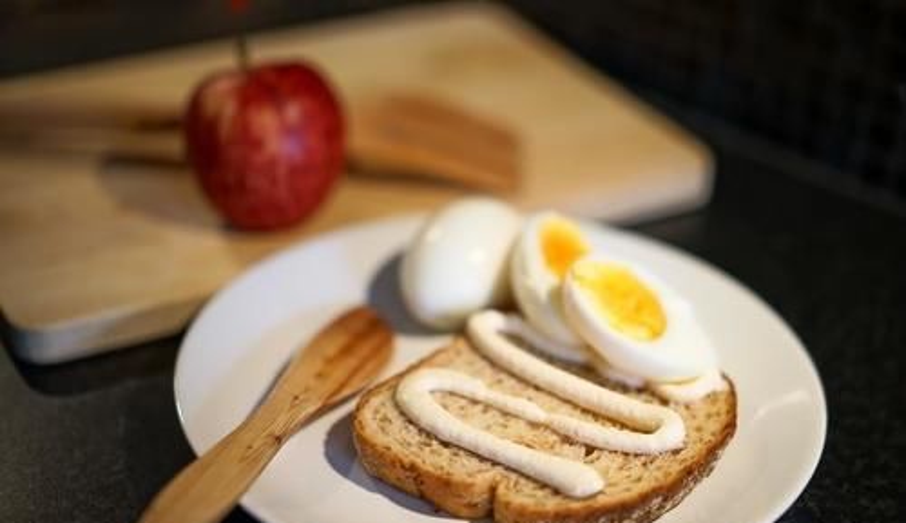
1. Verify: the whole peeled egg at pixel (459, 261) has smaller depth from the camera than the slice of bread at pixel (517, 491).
no
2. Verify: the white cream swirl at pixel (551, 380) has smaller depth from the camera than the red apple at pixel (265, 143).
yes
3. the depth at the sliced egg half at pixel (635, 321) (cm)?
62.4 centimeters, roughly.
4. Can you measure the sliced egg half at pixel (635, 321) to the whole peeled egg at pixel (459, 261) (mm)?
Roughly 77 millimeters in a straight line.
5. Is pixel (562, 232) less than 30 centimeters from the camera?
no
